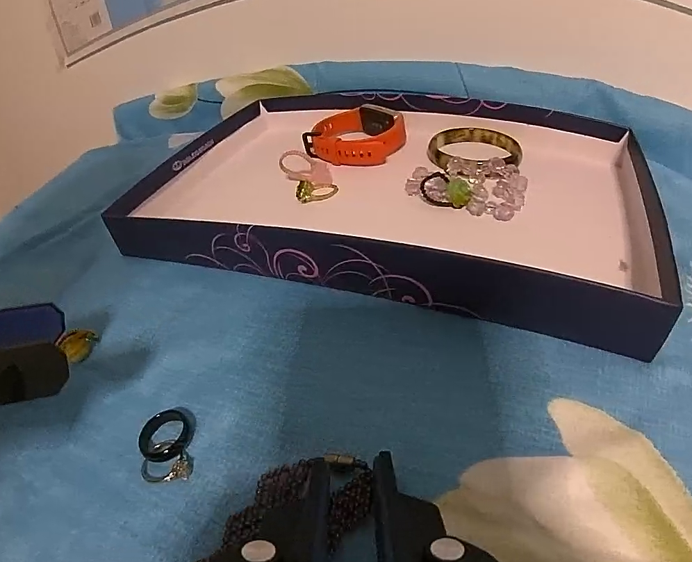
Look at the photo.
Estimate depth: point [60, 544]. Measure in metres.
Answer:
About 0.108 metres
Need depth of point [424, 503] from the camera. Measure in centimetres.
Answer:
About 8.8 centimetres
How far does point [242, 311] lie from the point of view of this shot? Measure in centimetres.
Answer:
About 18.7 centimetres
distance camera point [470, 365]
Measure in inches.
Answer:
About 5.8 inches
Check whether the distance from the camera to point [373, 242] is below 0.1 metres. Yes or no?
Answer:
No
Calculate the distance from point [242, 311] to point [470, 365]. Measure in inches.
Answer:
About 4.0 inches
